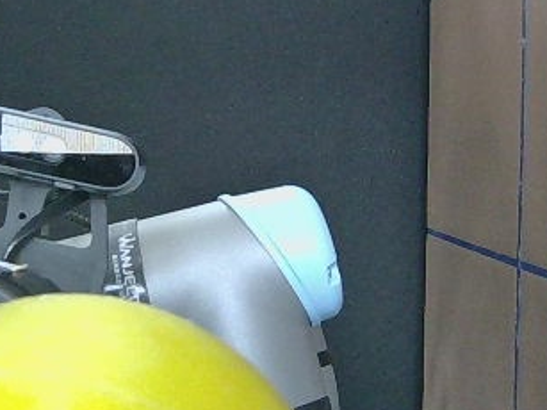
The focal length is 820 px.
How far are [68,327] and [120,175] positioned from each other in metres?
0.20

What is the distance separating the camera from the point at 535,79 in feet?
3.11

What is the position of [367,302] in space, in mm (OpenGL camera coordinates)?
(158, -163, -1409)

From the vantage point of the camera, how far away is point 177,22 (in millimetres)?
1348

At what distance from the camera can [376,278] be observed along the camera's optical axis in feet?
4.62

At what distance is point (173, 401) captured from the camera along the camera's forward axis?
0.12 m

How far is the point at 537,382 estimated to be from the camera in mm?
951

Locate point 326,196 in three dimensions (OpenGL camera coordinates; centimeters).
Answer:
(8.9, 1.4, -139.2)

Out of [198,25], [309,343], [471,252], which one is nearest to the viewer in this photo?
[309,343]

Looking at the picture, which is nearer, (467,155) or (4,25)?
(467,155)

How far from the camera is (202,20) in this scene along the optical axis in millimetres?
1352

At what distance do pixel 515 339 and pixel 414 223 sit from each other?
0.41m

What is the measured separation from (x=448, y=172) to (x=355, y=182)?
0.572 ft

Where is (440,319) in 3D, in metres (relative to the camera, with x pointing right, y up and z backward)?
(0.260, -0.178, -1.310)

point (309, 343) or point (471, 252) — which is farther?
point (471, 252)

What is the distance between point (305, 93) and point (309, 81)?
0.02 metres

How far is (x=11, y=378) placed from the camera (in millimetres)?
122

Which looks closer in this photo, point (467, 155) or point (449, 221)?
point (467, 155)

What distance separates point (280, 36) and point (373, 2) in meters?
0.17

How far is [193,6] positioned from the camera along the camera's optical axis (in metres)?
1.35

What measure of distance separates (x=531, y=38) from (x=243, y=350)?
684 millimetres

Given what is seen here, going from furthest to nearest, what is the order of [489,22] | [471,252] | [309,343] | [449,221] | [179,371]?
[449,221] > [471,252] > [489,22] > [309,343] > [179,371]

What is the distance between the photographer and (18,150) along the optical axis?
0.32m
